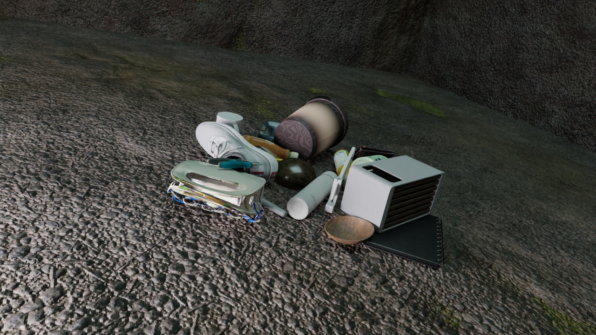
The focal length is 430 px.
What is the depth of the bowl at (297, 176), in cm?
112.8
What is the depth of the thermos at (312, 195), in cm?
103.3
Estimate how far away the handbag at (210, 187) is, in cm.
86.0
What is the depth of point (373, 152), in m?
1.29
